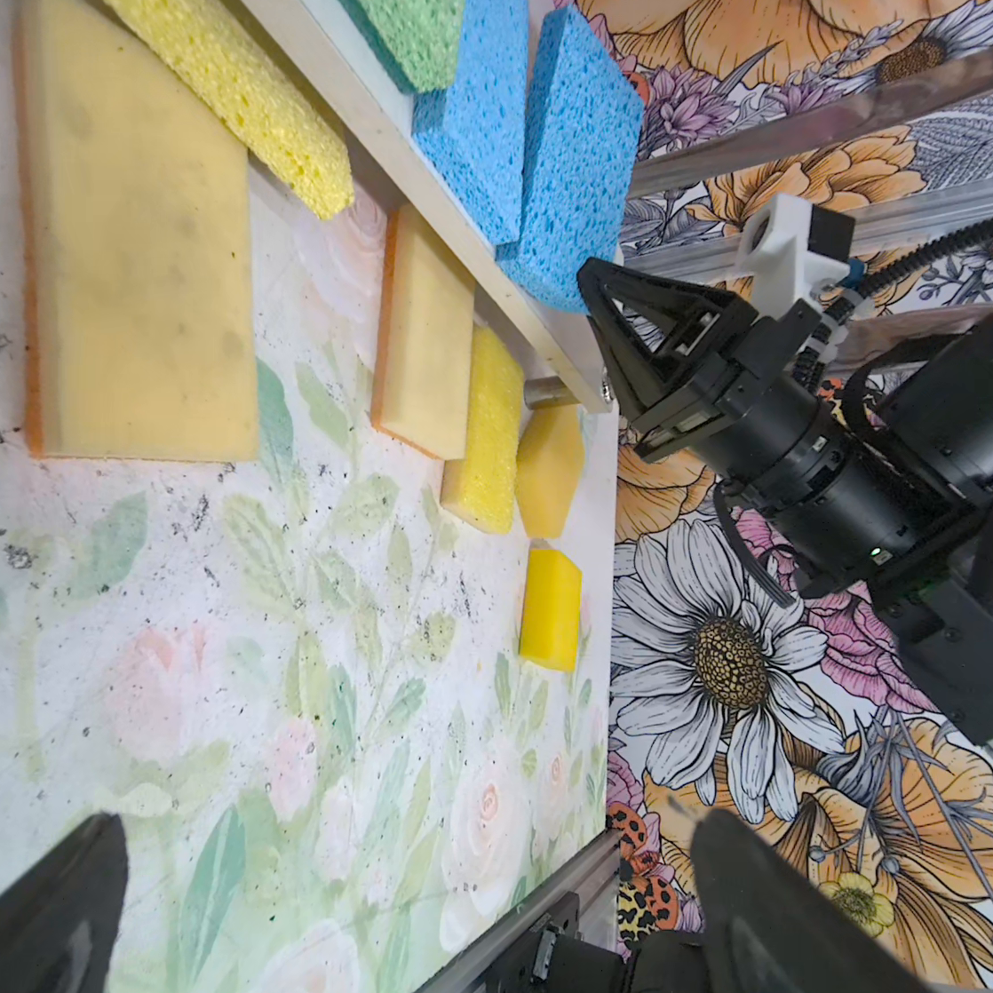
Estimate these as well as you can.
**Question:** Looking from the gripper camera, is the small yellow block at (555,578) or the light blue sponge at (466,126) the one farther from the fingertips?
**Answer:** the small yellow block

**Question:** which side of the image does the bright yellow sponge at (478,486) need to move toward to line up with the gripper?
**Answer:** left

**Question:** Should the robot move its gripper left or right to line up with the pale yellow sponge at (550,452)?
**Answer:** right

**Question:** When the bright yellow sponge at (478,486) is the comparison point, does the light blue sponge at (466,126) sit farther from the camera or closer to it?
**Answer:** closer

